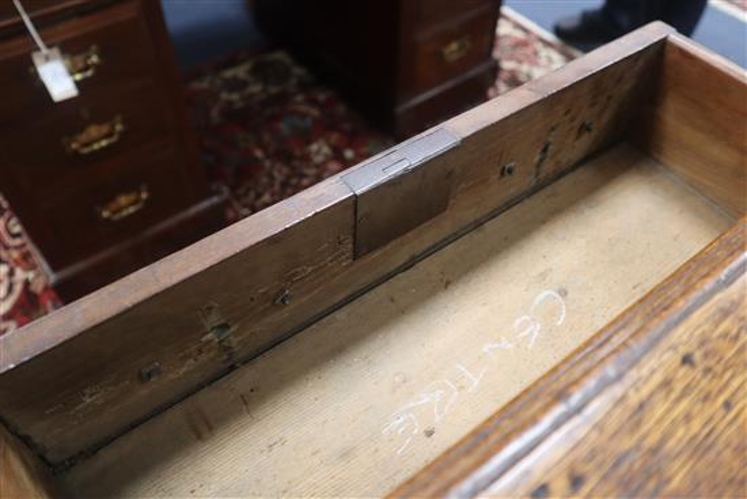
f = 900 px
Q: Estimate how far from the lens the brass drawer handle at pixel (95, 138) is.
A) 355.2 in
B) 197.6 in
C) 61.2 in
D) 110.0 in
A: C)
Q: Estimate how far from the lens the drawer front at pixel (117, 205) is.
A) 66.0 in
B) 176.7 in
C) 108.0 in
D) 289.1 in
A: A)
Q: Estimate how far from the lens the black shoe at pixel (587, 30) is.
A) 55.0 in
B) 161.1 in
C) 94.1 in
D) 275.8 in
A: C)
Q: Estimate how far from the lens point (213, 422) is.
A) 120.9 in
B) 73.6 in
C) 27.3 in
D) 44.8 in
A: D)
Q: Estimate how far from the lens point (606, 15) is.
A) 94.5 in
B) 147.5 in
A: A)
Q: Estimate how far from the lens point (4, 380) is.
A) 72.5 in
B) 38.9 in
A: B)
